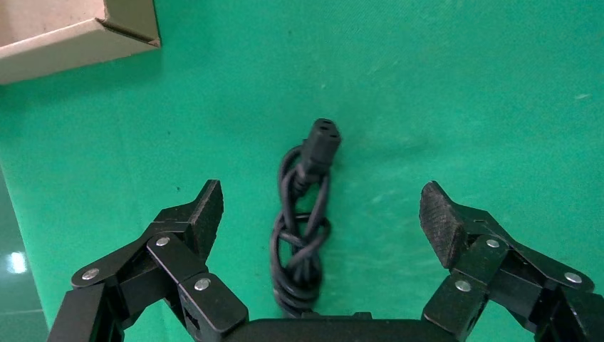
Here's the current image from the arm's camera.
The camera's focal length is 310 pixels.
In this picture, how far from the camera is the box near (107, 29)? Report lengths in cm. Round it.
19
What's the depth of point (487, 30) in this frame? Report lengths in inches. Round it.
8
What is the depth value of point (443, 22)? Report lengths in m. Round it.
0.20
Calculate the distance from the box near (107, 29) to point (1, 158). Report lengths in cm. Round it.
22
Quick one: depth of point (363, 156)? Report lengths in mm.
227
